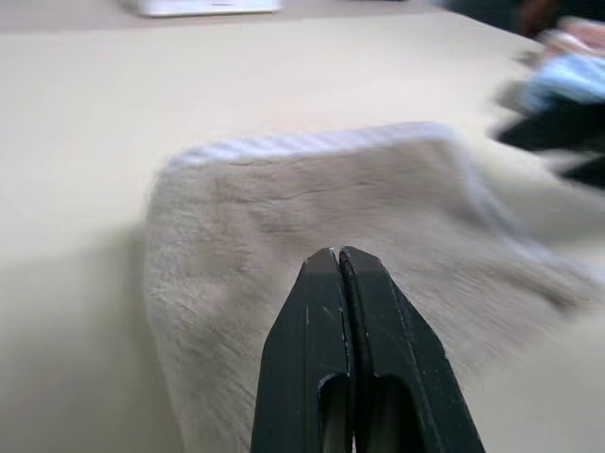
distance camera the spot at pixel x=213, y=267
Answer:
around 0.128 metres
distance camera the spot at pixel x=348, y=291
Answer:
around 0.075 metres
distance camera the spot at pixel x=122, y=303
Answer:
around 0.129 metres
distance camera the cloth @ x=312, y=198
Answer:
around 0.155 metres
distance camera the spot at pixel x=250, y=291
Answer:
around 0.125 metres
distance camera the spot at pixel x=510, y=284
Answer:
around 0.164 metres
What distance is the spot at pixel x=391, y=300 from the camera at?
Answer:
around 0.071 metres
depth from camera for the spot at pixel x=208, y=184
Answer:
around 0.133 metres
